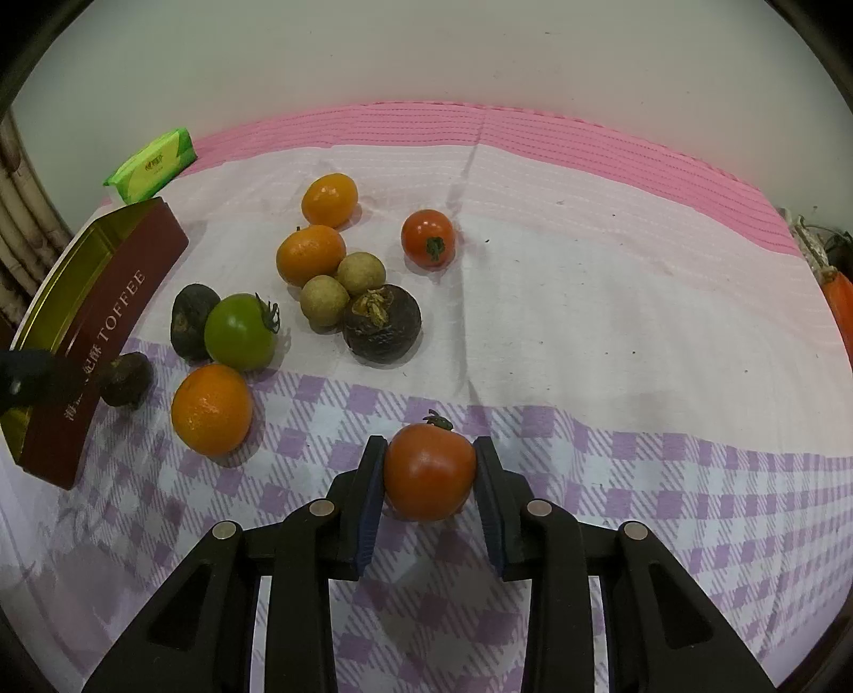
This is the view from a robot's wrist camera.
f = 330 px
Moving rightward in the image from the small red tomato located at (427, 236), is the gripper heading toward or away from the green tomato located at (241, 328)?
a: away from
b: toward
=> a
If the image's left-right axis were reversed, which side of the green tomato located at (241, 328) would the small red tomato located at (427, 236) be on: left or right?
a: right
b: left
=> b
